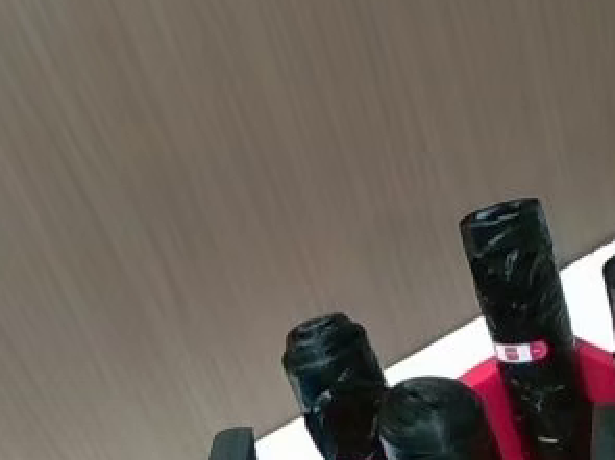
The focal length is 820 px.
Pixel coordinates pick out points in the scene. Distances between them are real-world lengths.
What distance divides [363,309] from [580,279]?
0.615 ft

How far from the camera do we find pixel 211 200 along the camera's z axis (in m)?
0.567

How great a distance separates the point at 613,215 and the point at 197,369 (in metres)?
0.376

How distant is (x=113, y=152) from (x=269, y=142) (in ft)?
0.341

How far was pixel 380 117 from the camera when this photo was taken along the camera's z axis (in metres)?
0.596

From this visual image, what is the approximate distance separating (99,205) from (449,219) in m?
0.262

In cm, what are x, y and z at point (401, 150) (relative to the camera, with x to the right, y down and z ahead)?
(7.0, -5.9, 60.9)

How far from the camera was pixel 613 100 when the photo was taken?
66.8 cm

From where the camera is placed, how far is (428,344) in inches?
26.02

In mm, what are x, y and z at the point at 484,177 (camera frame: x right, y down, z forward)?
(141, -41, 641)

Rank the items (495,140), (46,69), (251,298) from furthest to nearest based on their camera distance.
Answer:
(495,140)
(251,298)
(46,69)

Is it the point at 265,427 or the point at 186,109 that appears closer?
the point at 186,109

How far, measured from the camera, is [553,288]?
43.3cm

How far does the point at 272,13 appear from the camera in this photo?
549mm

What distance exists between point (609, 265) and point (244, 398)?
0.334 metres

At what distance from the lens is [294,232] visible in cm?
59.4

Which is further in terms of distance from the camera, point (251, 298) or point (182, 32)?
point (251, 298)

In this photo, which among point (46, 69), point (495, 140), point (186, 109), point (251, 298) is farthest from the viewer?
point (495, 140)

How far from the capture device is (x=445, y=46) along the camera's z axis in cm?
60.0

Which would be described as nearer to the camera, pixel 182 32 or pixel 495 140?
pixel 182 32

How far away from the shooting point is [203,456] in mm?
612

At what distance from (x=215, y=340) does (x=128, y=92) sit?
18.3cm

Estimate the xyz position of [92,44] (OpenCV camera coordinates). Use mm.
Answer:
(-132, -115, 516)
